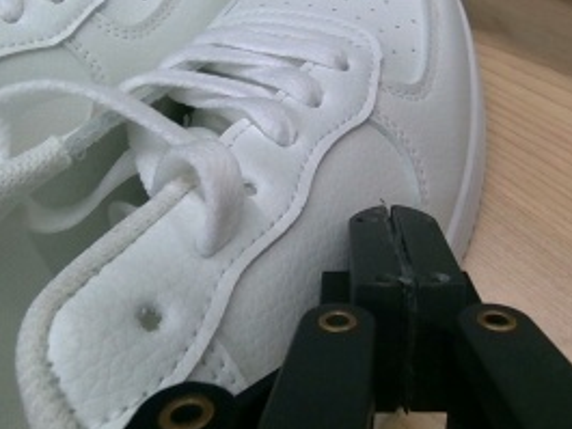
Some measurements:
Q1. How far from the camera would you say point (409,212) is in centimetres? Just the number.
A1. 11.0

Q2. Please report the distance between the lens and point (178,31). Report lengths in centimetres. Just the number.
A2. 18.1

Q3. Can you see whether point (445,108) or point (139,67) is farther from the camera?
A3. point (139,67)

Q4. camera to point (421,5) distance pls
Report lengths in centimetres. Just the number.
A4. 15.3

